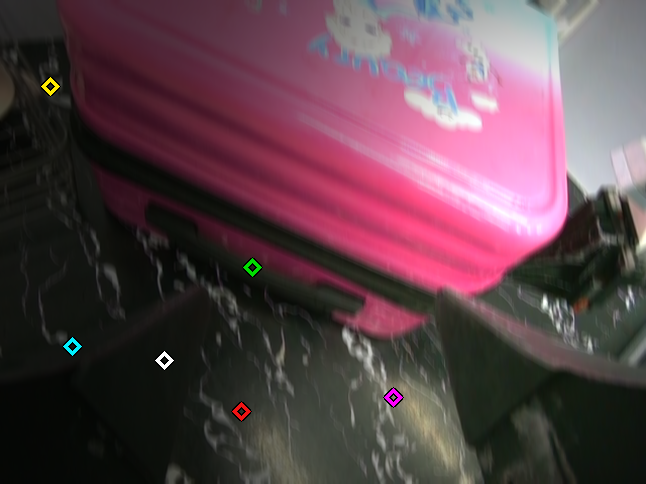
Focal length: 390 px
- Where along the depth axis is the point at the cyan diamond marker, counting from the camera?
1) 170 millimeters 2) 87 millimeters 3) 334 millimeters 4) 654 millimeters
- 2
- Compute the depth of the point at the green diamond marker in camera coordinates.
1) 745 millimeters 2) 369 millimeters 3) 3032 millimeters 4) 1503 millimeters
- 2
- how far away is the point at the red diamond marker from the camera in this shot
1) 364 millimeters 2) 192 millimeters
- 1
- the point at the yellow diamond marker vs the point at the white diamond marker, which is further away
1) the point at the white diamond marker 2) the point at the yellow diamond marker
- 2
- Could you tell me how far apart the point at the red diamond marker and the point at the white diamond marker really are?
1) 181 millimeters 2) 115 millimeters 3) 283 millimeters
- 3
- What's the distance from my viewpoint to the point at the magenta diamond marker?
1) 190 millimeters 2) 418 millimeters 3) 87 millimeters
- 2
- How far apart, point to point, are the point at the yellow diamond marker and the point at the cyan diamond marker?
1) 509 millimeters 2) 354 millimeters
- 1
